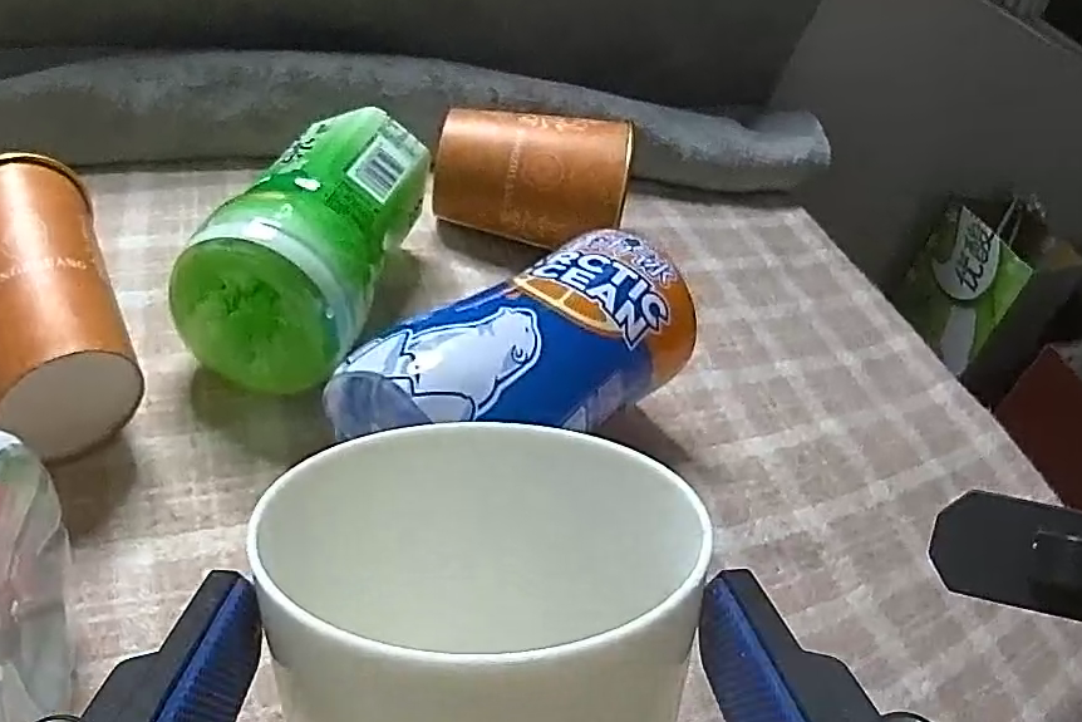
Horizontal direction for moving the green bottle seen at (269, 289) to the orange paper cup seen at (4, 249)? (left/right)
left
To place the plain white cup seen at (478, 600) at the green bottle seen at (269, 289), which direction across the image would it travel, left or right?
left
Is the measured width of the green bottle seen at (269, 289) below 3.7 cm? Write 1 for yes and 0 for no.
0
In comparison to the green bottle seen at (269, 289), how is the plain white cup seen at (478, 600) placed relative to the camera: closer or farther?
closer
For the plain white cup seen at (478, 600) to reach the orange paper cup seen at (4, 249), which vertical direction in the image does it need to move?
up
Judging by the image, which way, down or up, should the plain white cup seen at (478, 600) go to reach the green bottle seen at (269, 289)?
up
